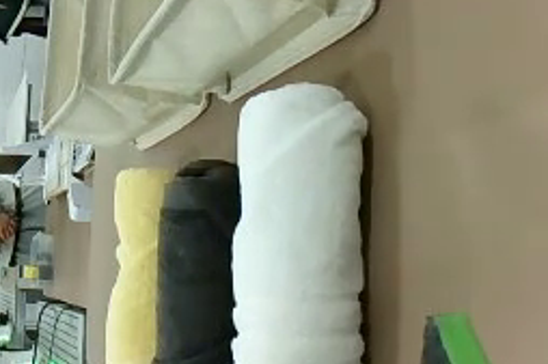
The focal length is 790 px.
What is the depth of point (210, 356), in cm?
59.7
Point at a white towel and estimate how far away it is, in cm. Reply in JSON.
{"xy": [298, 261], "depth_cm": 44.4}
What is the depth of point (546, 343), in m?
0.33
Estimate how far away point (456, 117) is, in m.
0.41
